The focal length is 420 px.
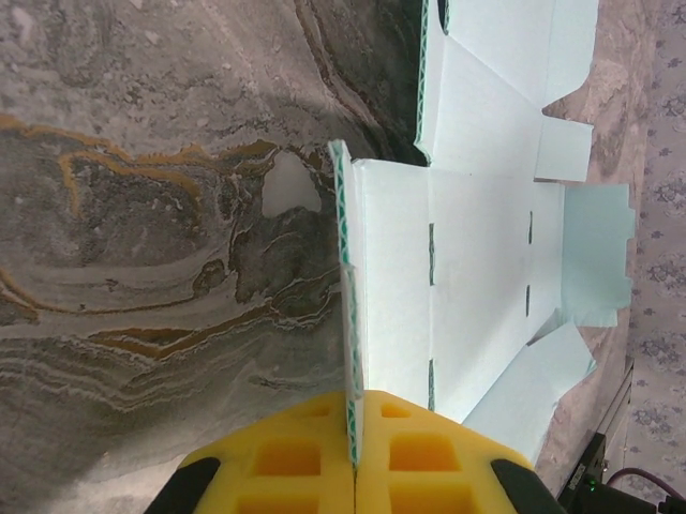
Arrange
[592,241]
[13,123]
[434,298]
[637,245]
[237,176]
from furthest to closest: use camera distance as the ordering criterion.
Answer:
[637,245]
[592,241]
[434,298]
[237,176]
[13,123]

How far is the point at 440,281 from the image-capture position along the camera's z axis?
142 mm

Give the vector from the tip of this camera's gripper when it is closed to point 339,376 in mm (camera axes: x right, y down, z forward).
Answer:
(-4, 5, 48)

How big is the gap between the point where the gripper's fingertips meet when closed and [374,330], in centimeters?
2.3

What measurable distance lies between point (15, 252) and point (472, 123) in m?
0.140

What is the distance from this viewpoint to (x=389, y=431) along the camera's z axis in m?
0.071

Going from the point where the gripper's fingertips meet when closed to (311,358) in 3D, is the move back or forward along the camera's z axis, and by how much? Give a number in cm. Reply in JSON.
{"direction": "forward", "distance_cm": 3.8}

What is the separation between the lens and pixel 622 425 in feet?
2.002

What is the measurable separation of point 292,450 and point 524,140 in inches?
7.54

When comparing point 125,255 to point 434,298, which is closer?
point 125,255

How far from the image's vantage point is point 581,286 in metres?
0.294

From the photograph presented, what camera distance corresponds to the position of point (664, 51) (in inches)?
21.48

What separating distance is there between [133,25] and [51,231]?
4.4cm

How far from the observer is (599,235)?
0.281 meters

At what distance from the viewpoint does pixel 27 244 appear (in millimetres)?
75

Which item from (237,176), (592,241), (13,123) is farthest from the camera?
(592,241)

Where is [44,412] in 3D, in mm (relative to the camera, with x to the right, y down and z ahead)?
(-58, 30, 80)

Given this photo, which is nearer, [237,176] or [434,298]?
[237,176]

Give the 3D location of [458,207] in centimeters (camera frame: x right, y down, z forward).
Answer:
(3.9, -1.8, 15.1)

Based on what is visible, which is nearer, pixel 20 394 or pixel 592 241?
pixel 20 394

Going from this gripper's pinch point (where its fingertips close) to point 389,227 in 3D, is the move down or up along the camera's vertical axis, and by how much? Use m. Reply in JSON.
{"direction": "up", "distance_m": 0.043}

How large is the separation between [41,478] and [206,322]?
0.043 metres

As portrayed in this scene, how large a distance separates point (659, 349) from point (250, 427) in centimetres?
71.6

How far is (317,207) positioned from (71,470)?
8.6cm

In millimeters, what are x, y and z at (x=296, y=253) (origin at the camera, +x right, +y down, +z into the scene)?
(-15, -1, 122)

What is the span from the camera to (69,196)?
79 mm

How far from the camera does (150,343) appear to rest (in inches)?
3.67
